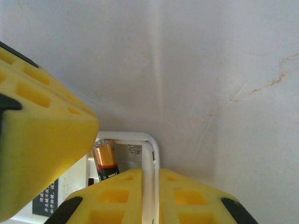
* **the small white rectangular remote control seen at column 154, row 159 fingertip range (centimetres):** 1.1
